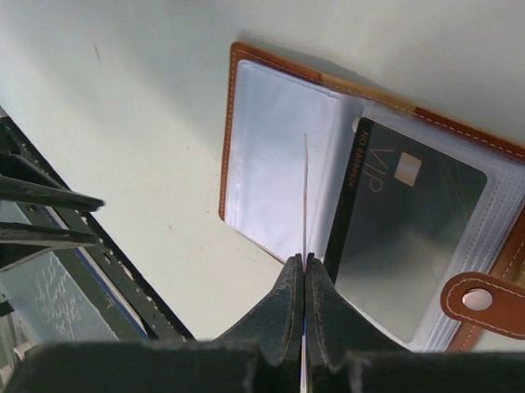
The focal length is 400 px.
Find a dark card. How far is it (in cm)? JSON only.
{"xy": [410, 191], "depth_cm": 15.3}
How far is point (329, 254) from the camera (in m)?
0.192
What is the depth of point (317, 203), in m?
0.189
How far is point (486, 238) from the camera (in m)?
0.141
